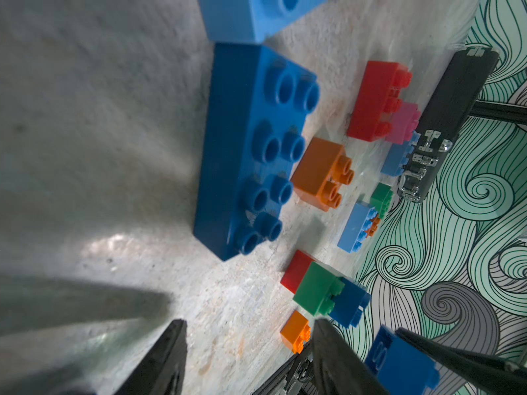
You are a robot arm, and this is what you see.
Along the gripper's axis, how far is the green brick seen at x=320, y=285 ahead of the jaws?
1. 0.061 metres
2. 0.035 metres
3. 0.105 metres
1.

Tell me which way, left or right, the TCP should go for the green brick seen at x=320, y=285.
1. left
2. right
2.

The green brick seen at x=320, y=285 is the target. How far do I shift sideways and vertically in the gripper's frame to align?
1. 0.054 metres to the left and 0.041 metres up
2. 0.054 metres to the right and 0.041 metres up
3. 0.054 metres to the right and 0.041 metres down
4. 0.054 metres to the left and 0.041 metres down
3.

